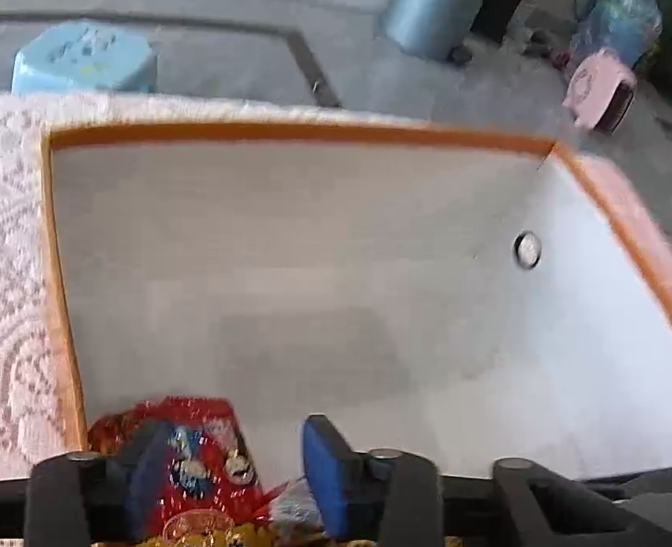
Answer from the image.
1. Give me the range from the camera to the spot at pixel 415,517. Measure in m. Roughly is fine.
Looks like 0.08 meters.
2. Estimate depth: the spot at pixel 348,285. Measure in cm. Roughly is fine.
35 centimeters or so.
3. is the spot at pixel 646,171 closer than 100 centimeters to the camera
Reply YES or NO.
NO
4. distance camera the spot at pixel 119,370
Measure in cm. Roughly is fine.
The depth is 27 centimeters.
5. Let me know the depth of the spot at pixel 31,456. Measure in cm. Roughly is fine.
That's 23 centimeters.
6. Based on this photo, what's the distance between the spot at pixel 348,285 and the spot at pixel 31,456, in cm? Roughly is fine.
About 20 centimeters.
